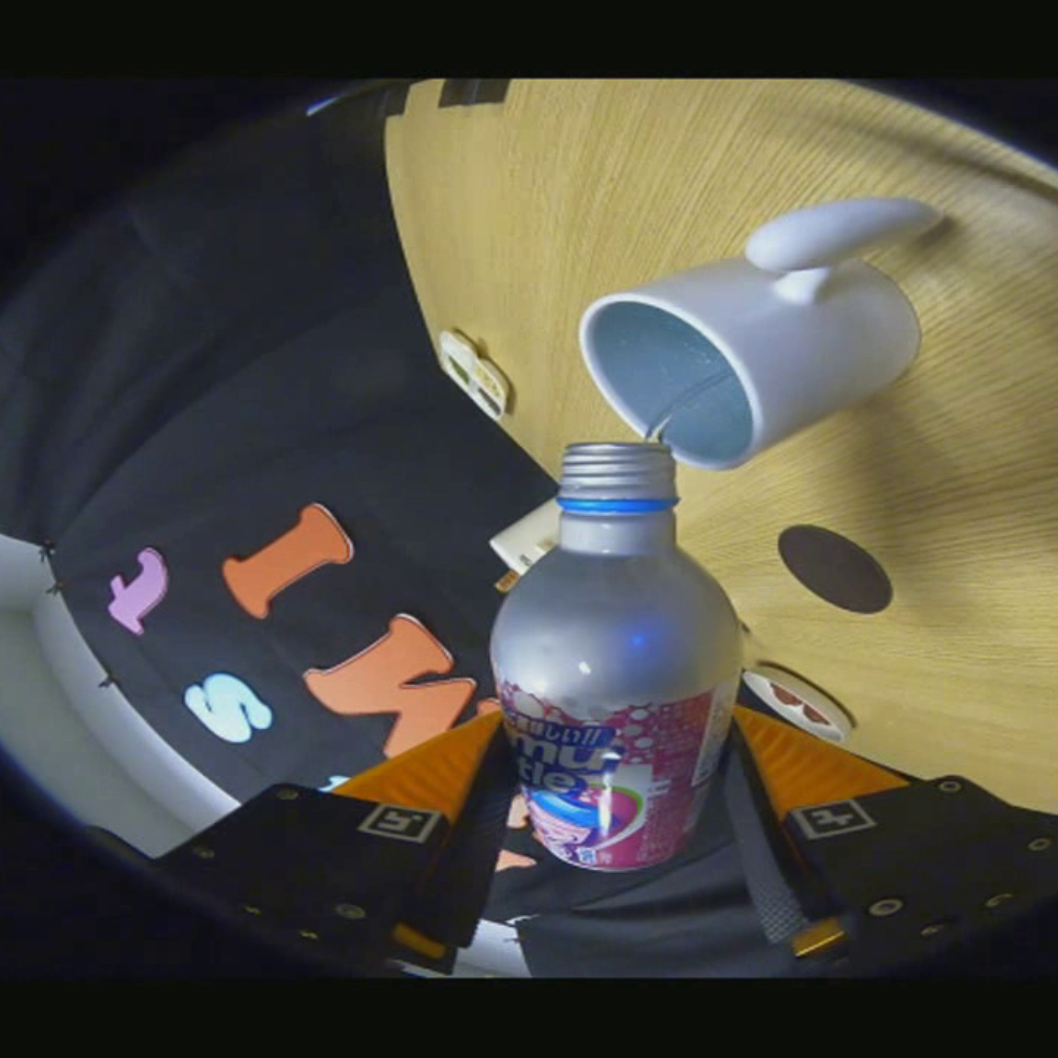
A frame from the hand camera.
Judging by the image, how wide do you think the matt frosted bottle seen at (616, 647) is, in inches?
2.3
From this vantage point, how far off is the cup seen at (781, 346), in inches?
4.3
